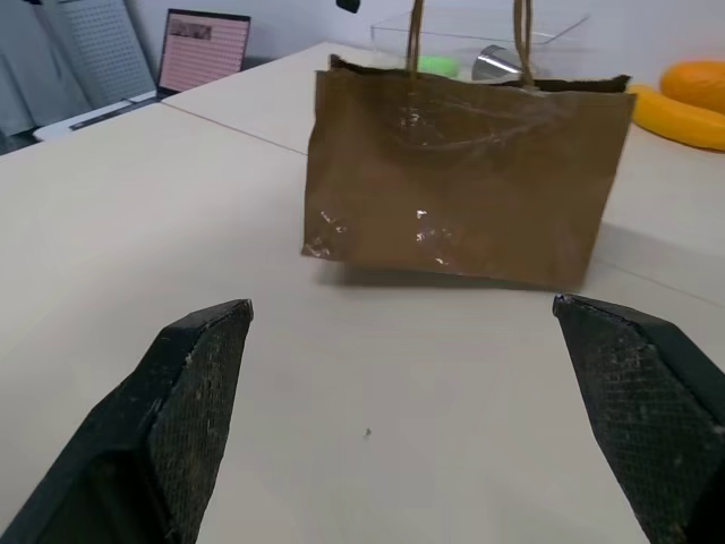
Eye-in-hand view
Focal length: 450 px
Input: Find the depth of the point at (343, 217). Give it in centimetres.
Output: Roughly 30.3 centimetres
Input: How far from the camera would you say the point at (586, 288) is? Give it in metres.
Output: Roughly 0.316 metres
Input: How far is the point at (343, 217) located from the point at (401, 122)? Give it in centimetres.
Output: Roughly 7.1 centimetres
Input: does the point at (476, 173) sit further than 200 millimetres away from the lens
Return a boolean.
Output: True
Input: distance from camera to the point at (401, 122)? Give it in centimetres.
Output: Roughly 27.9 centimetres
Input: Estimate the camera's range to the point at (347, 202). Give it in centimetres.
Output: Roughly 30.0 centimetres
